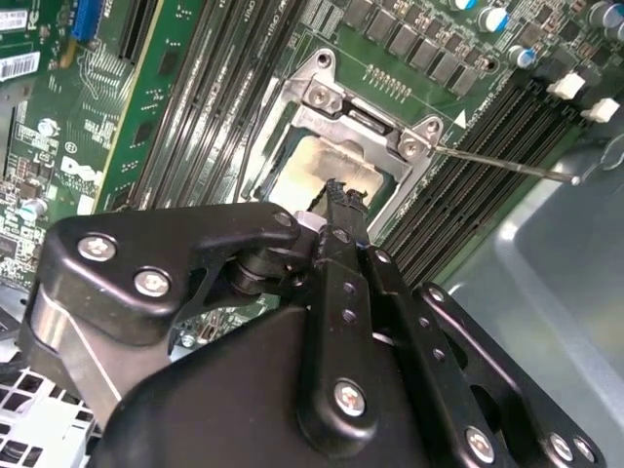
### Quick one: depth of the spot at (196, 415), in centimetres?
around 5.5 centimetres

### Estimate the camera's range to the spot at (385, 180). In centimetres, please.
around 17.9 centimetres

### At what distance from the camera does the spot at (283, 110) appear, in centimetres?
around 16.5 centimetres

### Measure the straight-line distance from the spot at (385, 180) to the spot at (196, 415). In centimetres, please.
around 14.3 centimetres

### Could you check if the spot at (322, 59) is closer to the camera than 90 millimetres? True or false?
false

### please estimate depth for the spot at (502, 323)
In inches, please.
around 6.9 inches

